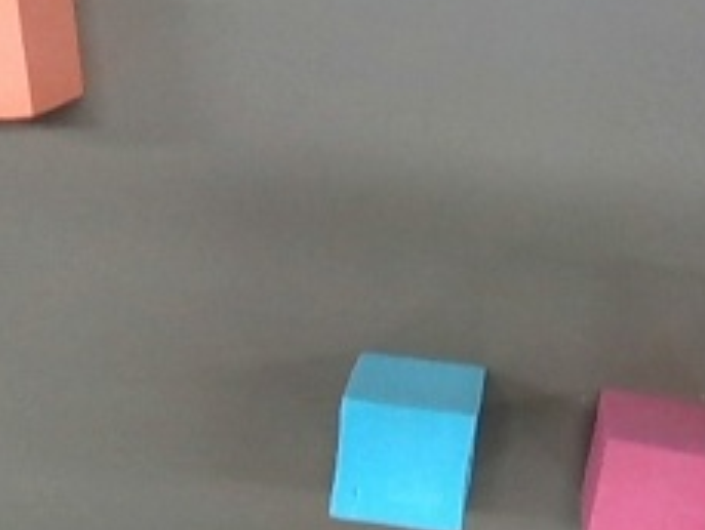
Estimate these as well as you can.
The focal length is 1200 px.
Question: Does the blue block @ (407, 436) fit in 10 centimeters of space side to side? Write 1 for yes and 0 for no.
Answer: 1

